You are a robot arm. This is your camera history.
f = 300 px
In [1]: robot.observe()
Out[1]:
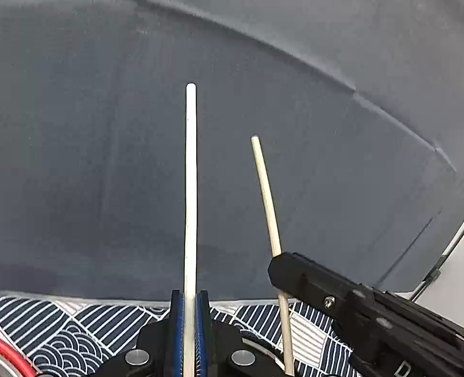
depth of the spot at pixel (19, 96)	16.5 centimetres
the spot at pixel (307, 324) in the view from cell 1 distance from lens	41.5 centimetres
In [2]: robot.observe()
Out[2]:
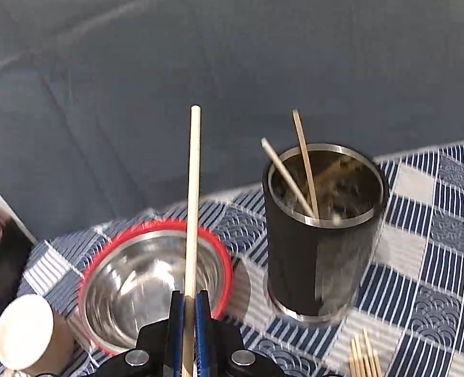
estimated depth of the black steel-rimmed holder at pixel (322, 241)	20.3 centimetres
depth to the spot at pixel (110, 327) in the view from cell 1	28.5 centimetres
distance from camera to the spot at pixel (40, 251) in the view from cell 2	43.8 centimetres
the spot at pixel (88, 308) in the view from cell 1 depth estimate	29.0 centimetres
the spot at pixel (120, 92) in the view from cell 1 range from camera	19.6 centimetres
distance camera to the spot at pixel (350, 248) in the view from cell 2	20.6 centimetres
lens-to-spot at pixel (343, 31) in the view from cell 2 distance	33.4 centimetres
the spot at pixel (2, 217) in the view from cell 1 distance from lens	20.7 centimetres
